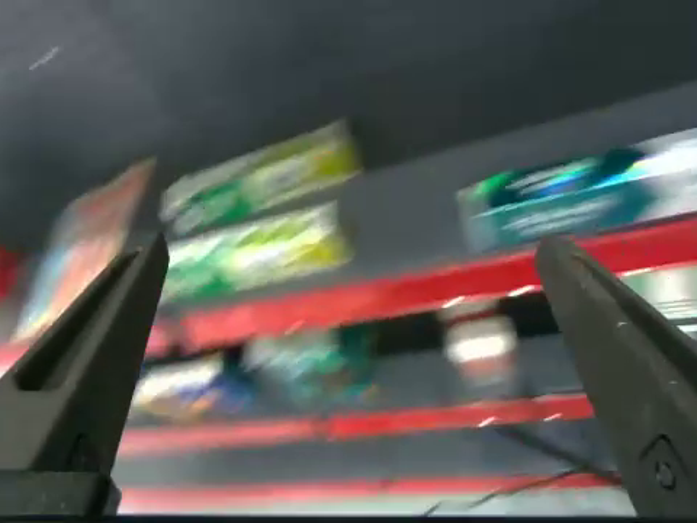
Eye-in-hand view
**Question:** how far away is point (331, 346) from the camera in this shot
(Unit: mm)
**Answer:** 661 millimeters

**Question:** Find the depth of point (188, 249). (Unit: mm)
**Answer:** 491 millimeters

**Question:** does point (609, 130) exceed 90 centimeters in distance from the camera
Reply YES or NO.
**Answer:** NO

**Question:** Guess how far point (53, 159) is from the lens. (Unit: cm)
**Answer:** 72.6 centimeters

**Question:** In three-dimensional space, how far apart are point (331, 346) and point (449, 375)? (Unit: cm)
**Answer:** 22.4 centimeters

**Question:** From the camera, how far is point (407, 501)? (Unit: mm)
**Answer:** 1036 millimeters

